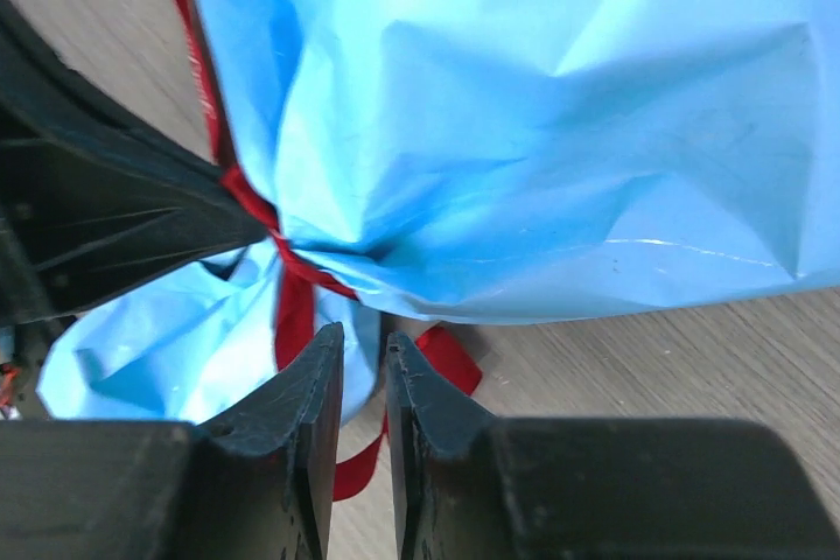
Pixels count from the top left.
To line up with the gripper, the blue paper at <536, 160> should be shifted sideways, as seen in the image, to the left.
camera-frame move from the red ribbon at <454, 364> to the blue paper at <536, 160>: 10 mm right, 65 mm up and 71 mm back
